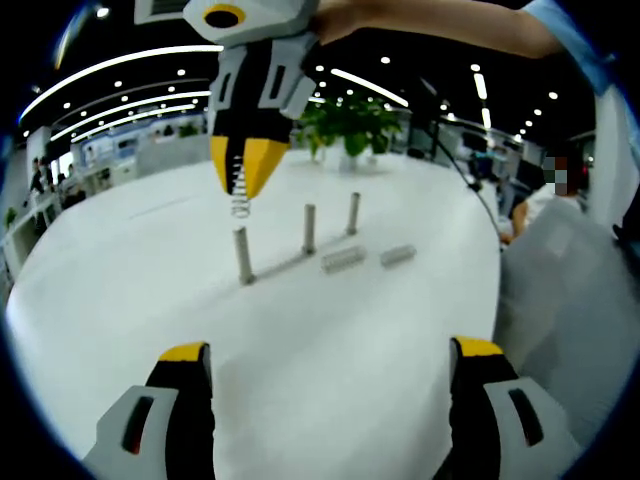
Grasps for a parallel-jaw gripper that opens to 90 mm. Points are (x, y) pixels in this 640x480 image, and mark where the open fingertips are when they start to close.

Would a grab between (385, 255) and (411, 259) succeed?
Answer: No

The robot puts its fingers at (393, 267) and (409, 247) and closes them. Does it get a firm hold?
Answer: No

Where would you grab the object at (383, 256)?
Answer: [[383, 247], [410, 269]]

